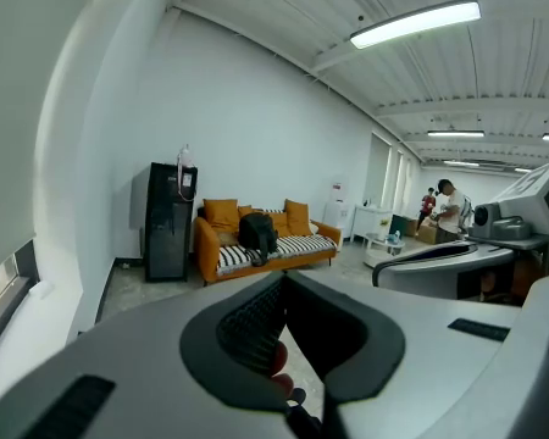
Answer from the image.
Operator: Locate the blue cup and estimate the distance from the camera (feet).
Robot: I can't answer that: there isn't a blue cup in the photo.
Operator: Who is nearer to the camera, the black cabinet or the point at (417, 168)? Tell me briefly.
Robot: Should be the black cabinet.
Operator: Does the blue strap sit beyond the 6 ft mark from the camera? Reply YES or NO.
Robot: I don't see a blue strap.
